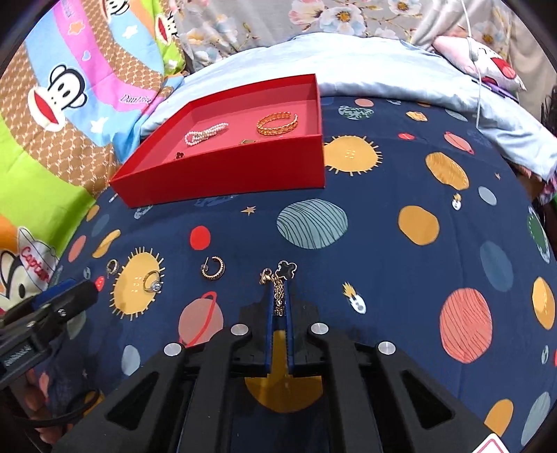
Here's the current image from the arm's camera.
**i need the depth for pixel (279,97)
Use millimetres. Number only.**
315

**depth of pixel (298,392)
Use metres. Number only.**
0.092

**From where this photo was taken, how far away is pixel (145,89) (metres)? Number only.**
0.451

